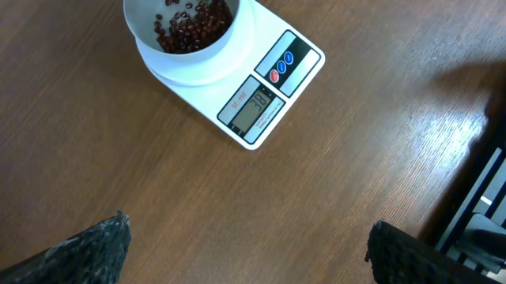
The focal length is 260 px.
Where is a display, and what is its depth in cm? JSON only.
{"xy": [258, 102], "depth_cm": 31.2}
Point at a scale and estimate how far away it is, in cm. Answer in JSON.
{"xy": [241, 83], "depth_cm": 31.1}
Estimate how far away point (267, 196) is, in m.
0.317
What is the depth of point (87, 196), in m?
0.328
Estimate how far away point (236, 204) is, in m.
0.318
